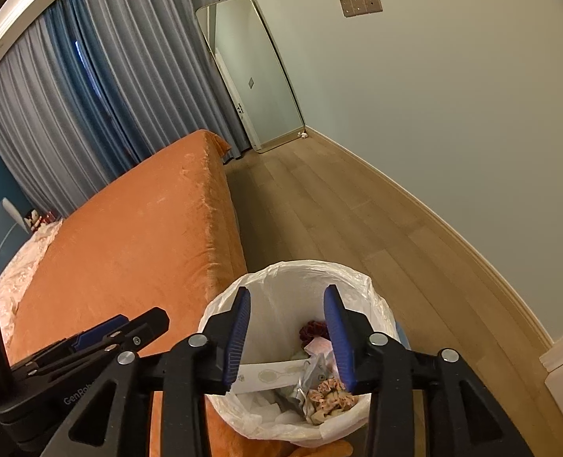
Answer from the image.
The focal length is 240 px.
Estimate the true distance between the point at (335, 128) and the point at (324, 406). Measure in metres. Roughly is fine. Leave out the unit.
1.6
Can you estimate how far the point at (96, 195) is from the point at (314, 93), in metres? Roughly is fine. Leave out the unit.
1.7
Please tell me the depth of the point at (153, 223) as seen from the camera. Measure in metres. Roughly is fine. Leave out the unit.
0.7
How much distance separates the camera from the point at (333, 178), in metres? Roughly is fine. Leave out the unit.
1.4
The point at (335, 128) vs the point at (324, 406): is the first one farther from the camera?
yes
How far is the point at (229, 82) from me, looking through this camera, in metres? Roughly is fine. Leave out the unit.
1.7
